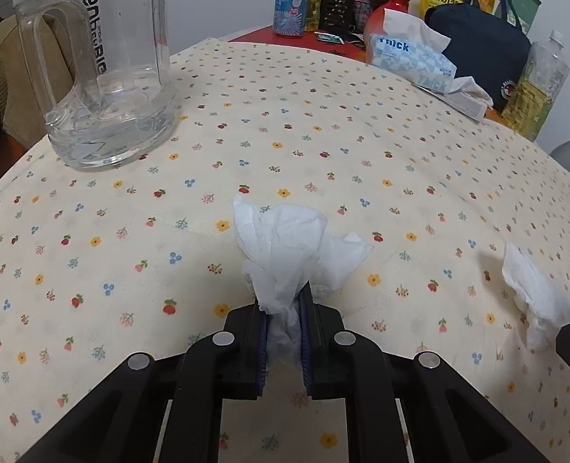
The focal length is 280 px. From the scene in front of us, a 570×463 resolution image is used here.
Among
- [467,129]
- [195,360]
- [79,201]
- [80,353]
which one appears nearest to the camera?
[195,360]

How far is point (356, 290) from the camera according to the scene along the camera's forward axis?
5.52 inches

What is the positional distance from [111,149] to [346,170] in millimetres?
178

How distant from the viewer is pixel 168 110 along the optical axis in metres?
0.20

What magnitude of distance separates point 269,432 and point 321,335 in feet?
0.18

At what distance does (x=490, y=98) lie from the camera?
15.10 inches

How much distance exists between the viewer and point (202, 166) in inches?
7.28

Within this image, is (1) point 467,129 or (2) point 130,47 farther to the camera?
(1) point 467,129

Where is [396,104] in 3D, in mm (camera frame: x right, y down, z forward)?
(137, -152, 291)

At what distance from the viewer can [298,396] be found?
10.6cm

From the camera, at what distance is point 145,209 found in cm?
15.6

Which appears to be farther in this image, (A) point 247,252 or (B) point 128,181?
(B) point 128,181

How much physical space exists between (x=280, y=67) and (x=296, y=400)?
358 millimetres

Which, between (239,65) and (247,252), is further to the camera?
(239,65)

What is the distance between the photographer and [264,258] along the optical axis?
0.375 feet

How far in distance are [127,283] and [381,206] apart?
165 millimetres

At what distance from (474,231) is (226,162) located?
0.20 m

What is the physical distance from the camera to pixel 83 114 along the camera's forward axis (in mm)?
146

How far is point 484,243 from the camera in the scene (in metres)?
0.17

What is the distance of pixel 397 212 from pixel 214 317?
0.440ft

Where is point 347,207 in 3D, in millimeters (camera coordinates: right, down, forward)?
(41, -15, 176)

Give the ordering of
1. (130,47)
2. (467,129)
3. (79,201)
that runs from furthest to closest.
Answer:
(467,129) > (79,201) > (130,47)

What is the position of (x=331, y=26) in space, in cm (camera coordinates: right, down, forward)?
(11.7, -50.1, 53.6)
